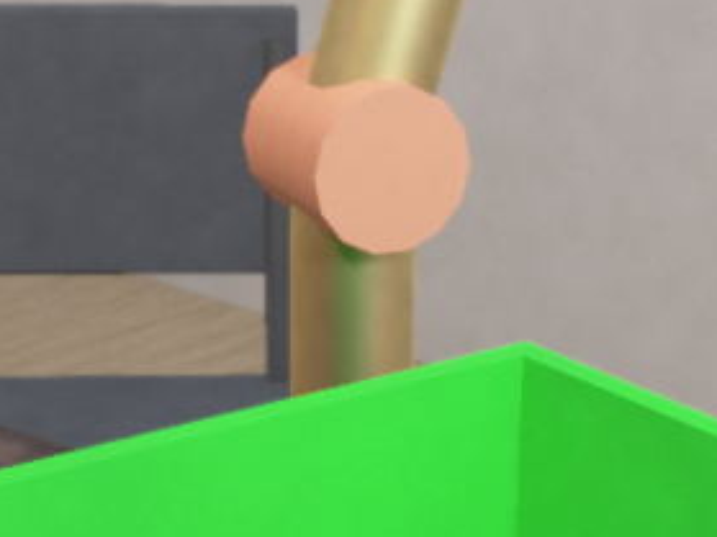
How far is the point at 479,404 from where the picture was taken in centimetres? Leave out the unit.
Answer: 55.7
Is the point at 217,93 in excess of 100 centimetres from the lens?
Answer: Yes
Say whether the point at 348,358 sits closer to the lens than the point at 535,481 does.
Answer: No
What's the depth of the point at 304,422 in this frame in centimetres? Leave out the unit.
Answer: 52.3
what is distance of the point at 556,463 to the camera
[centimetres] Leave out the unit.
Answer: 55.8
